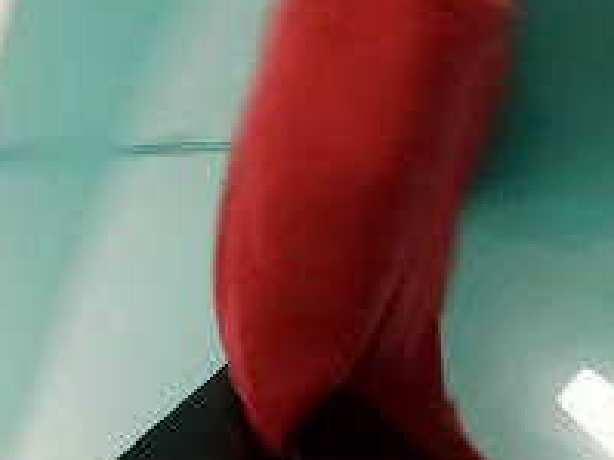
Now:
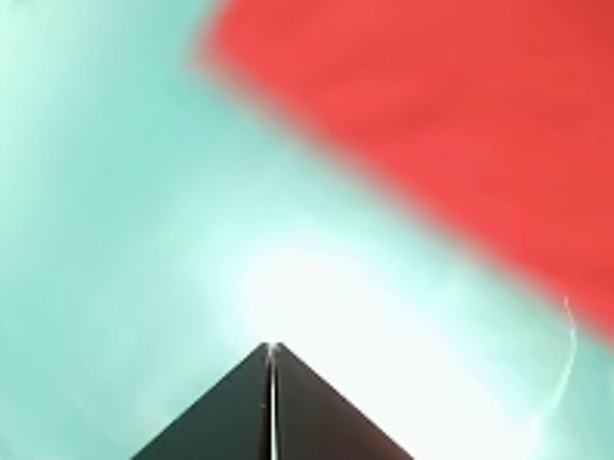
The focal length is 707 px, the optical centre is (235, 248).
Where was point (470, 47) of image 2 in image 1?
out of view
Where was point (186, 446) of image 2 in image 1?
on the gripper
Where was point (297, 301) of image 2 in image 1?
out of view
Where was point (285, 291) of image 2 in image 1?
out of view
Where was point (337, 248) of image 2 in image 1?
out of view
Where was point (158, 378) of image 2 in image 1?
out of view
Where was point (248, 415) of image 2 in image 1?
on the gripper
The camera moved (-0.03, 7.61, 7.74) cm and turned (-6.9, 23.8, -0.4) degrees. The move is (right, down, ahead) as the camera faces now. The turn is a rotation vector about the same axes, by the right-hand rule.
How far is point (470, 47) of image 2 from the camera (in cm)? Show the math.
Match in image 1: out of view, so can't triangulate
Depth: about 34.2 cm
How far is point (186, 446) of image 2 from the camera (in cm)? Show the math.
Match in image 1: it moves with the camera, so can't triangulate
Depth: about 13.5 cm
